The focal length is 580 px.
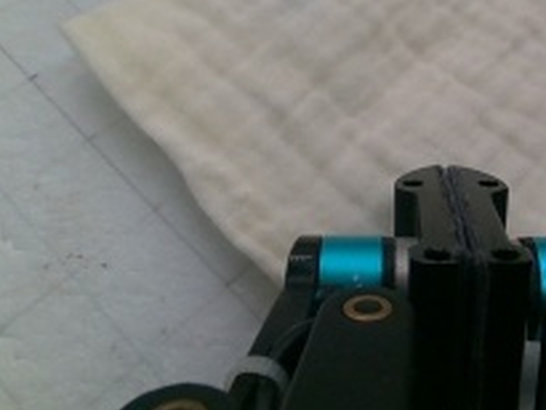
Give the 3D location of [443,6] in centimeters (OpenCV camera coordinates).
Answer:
(4.5, -5.3, 14.6)

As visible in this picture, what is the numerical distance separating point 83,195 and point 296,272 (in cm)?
6.3

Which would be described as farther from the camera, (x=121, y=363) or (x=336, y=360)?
(x=121, y=363)

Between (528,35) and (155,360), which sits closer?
(155,360)

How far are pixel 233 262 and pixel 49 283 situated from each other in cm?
3.5

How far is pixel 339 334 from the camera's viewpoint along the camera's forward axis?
2.61 inches

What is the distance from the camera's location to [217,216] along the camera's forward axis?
4.89 inches

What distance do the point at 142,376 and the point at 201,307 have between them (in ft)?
0.051

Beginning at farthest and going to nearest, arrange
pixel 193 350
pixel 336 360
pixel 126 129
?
1. pixel 126 129
2. pixel 193 350
3. pixel 336 360

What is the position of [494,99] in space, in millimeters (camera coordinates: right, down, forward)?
(53, -25, 131)

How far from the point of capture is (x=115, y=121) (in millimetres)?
138

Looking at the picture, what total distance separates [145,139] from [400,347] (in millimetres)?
89

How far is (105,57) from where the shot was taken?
0.147m

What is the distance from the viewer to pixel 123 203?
0.420ft

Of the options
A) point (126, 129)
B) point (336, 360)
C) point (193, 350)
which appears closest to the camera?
point (336, 360)

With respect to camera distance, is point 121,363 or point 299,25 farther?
point 299,25

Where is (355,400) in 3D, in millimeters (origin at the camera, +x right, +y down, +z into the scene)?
(8, 19, 56)

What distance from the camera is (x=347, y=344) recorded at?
2.53 inches

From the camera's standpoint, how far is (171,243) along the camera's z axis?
12.3cm

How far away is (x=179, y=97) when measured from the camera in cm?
14.0

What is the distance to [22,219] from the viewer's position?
5.07 inches

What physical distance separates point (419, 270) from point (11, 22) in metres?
0.126

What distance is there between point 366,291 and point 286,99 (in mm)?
73
